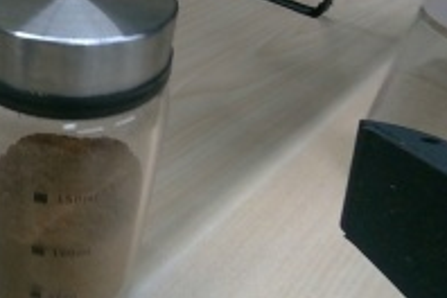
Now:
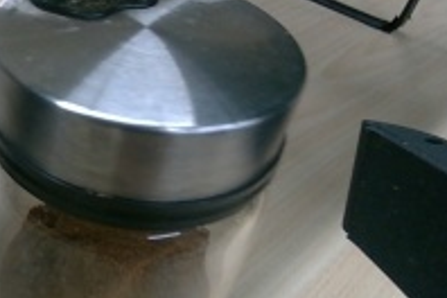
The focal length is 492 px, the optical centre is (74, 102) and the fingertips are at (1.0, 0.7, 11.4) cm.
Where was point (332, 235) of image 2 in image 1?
[255, 177]
